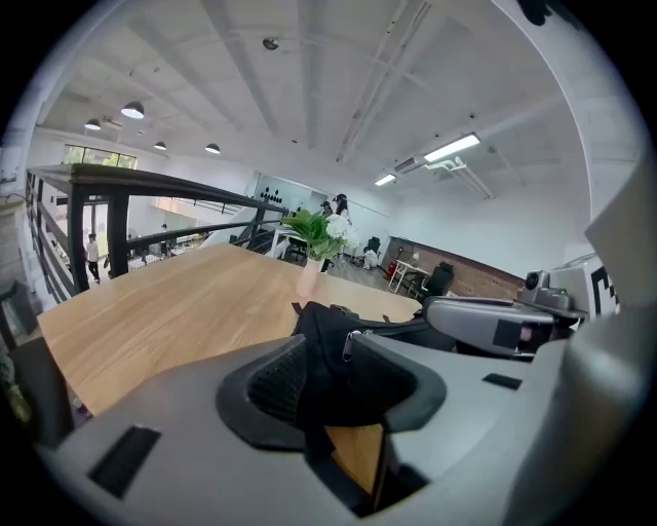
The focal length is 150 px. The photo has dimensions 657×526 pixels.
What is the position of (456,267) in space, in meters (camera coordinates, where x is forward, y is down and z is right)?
(2.795, 0.136, 2.752)

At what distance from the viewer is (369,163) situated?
4.575 m

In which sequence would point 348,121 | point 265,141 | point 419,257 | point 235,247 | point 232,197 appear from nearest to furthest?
point 235,247 → point 232,197 → point 348,121 → point 419,257 → point 265,141

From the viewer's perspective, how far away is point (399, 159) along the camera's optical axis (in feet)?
11.862

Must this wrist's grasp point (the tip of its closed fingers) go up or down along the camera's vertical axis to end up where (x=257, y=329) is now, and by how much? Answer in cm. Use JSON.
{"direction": "down", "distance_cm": 9.2}

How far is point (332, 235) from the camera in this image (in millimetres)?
414

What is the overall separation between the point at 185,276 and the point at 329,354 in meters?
0.460

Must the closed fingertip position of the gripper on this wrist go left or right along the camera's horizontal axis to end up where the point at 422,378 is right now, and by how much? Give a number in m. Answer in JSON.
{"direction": "right", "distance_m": 0.032}

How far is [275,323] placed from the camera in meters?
0.339

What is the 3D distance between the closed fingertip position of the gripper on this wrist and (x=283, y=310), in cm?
32.4

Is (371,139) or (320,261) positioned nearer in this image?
(320,261)

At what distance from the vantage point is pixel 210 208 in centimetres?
465.9

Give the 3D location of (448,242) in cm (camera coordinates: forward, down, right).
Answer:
(306.7, -42.7, 276.6)

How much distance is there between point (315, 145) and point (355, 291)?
19.333 ft

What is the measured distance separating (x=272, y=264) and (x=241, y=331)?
16.71 inches

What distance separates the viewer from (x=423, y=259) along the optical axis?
3.787 meters

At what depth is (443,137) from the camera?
78.21 inches

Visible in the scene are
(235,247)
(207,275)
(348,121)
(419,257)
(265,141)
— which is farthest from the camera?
(265,141)

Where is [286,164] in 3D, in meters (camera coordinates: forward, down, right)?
(5.063, -3.559, -1.549)

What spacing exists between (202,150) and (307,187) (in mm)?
4267

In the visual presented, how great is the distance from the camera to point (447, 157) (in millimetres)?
2049

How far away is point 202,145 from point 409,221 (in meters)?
7.720

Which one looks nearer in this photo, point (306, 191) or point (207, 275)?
point (207, 275)

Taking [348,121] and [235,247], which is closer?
[235,247]

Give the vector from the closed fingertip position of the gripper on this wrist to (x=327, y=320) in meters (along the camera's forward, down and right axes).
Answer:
(0.052, 0.011, -0.009)

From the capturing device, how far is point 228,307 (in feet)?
1.053

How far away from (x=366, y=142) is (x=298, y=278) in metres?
4.497
